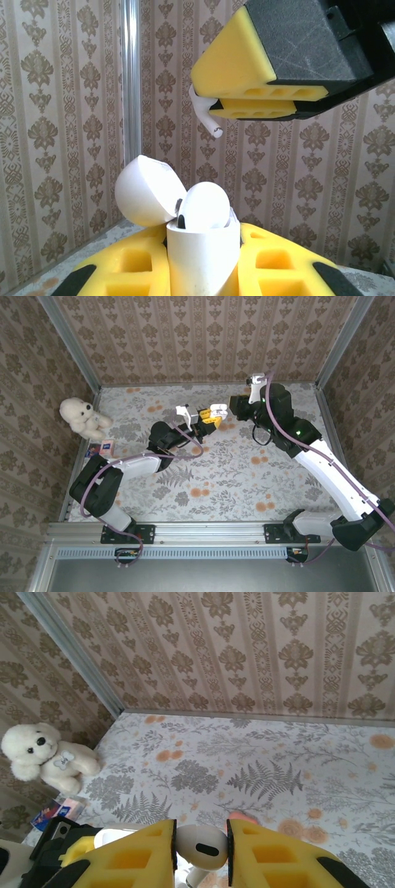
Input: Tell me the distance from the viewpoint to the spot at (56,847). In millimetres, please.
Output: Approx. 166 millimeters.
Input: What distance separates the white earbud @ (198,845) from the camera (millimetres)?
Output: Approx. 84 millimeters.
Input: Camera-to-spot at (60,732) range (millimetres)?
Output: Approx. 752 millimeters.
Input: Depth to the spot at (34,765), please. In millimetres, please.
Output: Approx. 603 millimeters.
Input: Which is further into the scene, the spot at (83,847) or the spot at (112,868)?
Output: The spot at (83,847).
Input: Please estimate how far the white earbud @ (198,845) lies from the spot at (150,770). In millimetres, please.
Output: Approx. 571 millimeters.
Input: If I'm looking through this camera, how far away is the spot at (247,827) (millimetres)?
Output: Approx. 82 millimeters.
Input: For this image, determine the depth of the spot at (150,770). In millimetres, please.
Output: Approx. 639 millimeters.
